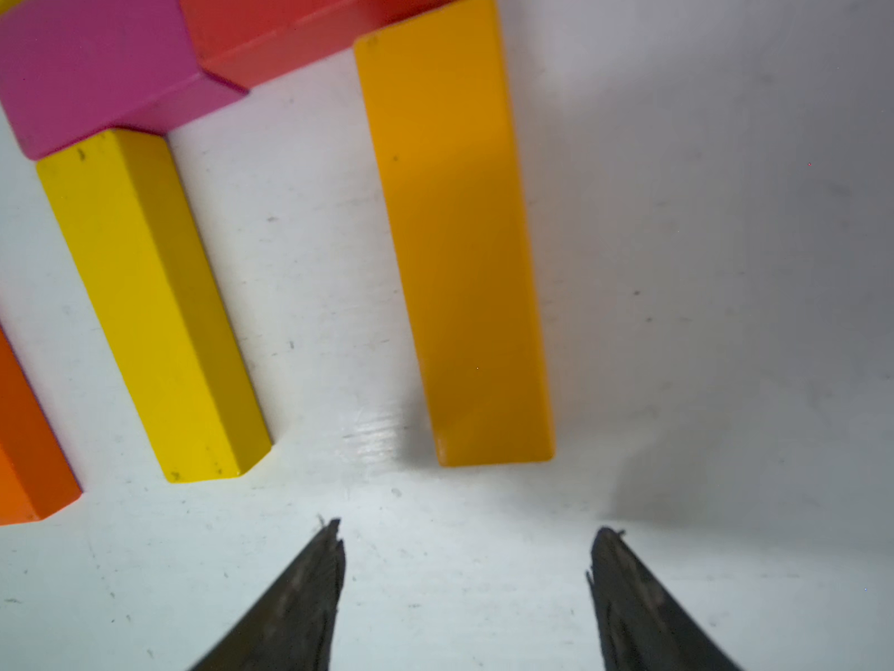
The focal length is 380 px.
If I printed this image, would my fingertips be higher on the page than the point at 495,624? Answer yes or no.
Yes.
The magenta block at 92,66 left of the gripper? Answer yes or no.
Yes.
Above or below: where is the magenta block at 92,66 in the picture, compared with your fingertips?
Above.
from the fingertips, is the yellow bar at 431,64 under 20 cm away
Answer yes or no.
Yes.
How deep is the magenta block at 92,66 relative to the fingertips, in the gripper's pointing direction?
About 0.045 m.
